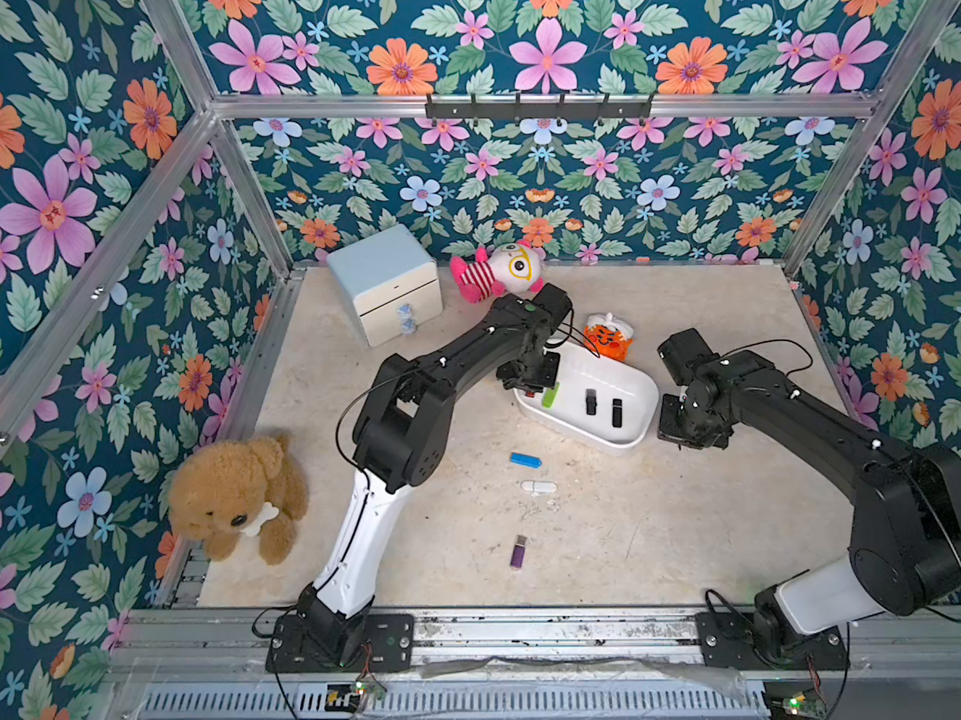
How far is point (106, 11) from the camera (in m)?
0.743
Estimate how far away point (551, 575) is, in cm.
81.9
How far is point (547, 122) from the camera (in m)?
1.000
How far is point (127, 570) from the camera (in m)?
0.786
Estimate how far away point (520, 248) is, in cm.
115.3
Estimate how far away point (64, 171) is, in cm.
67.5
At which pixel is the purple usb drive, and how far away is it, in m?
(517, 558), 0.828 m
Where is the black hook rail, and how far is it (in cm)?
(517, 110), 94.1 cm
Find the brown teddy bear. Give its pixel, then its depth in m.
(220, 492), 0.699 m
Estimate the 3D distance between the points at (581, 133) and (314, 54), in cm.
49.1
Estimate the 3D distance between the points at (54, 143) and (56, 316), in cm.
21.9
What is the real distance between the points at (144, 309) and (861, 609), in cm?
100.1
